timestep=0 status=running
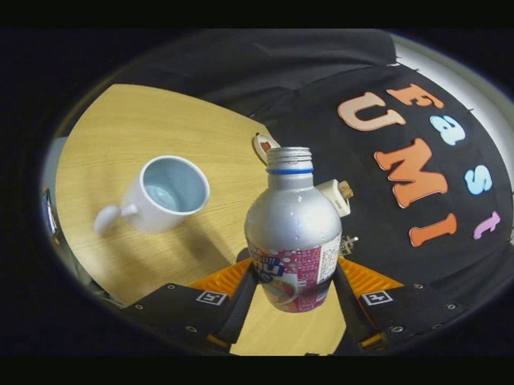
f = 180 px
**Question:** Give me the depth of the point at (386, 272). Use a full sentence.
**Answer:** The estimated depth of the point at (386, 272) from the camera is 23.9 inches.

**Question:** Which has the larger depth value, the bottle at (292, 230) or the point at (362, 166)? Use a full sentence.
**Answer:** Ranking the bottle at (292, 230) and the point at (362, 166) by depth, the farther comes out as the point at (362, 166).

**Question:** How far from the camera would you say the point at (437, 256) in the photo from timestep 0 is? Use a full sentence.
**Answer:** The depth of the point at (437, 256) in the photo from timestep 0 is 16.8 inches.

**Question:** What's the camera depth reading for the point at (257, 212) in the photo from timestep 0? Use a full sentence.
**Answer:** Looking through the camera, the point at (257, 212) in the photo from timestep 0 is about 4.1 inches away.

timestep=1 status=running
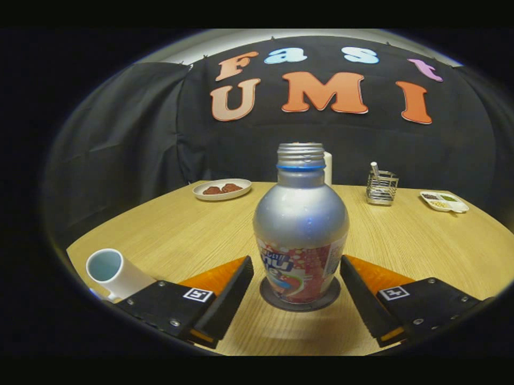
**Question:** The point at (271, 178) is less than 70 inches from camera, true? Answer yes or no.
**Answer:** yes

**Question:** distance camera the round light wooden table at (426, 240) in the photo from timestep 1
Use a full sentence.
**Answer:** Looking through the camera, the round light wooden table at (426, 240) in the photo from timestep 1 is about 6.9 inches away.

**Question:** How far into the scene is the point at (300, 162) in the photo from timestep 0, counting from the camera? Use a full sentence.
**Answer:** From the look of it, the point at (300, 162) in the photo from timestep 0 is 3.8 inches from the camera.

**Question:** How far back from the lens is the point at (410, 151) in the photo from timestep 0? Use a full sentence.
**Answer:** In camera coordinates, the point at (410, 151) in the photo from timestep 0 has a depth of 21.4 inches.

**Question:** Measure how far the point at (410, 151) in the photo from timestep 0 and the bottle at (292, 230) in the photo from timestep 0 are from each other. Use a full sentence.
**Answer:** The vector from the point at (410, 151) in the photo from timestep 0 to the bottle at (292, 230) in the photo from timestep 0 has a length of 33.7 inches.

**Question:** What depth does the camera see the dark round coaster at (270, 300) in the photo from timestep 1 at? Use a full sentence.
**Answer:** In camera coordinates, the dark round coaster at (270, 300) in the photo from timestep 1 has a depth of 5.4 inches.

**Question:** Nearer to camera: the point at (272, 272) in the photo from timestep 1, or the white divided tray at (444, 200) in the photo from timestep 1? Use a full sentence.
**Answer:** Checking the point at (272, 272) in the photo from timestep 1 against the white divided tray at (444, 200) in the photo from timestep 1, the one with less depth is the point at (272, 272) in the photo from timestep 1.

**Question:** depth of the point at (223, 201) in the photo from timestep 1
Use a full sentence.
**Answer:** The point at (223, 201) in the photo from timestep 1 sits 19.4 inches from the camera.

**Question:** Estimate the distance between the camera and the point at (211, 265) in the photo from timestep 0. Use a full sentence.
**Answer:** From the lens, the point at (211, 265) in the photo from timestep 0 is about 9.6 inches away.

